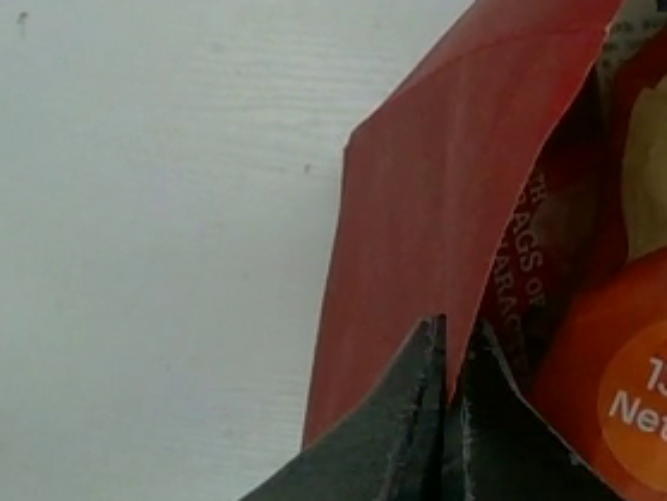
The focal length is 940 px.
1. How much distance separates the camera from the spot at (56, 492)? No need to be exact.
389 millimetres
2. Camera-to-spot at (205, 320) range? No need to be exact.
382 millimetres
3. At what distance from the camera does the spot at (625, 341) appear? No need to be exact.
143 millimetres
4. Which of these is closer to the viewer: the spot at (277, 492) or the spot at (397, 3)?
the spot at (277, 492)
